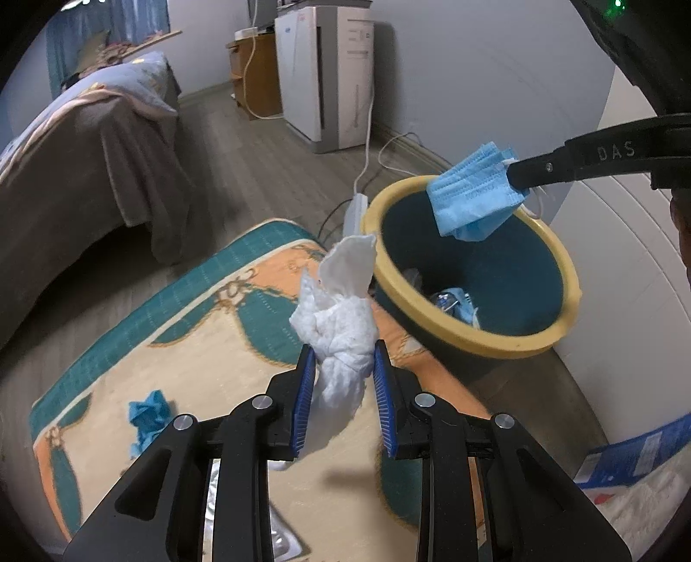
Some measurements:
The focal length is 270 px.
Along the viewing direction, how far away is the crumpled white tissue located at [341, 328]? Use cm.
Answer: 11.5 cm
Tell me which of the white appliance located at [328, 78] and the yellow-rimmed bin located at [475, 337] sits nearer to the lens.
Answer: the yellow-rimmed bin
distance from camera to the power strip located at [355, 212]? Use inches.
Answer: 23.0 in
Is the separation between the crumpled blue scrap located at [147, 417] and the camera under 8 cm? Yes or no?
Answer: no
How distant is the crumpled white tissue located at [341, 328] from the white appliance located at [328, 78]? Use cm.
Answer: 89.3 cm
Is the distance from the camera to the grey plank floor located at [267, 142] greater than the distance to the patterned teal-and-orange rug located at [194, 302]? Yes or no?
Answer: yes
